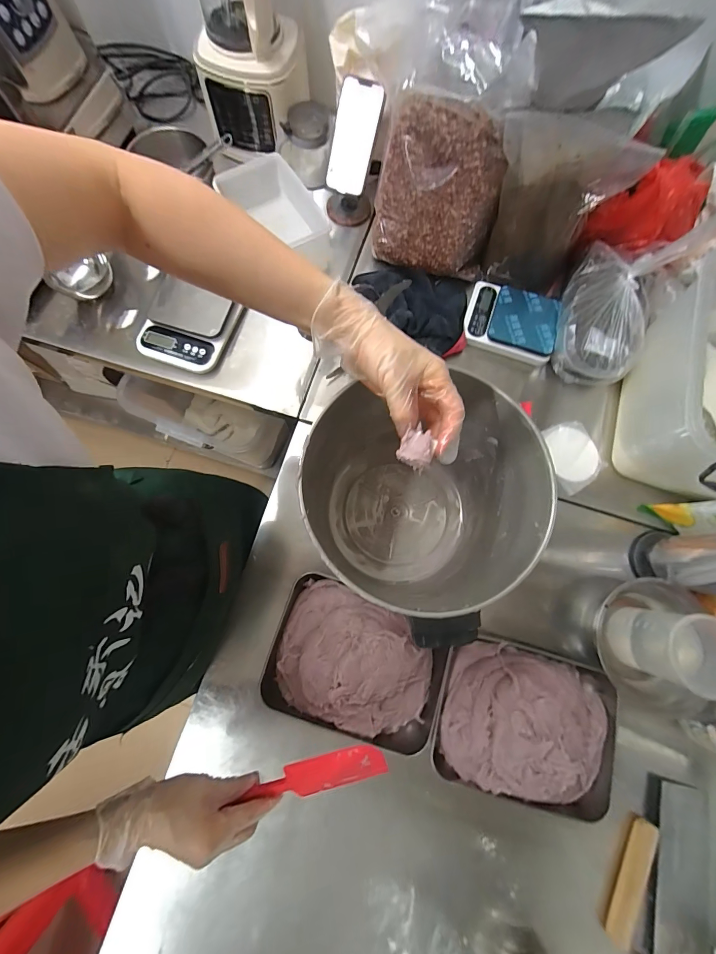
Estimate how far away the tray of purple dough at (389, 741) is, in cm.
52.3
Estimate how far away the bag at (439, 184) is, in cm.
62.7
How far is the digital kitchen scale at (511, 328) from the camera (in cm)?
69.0
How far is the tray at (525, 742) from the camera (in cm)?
50.3
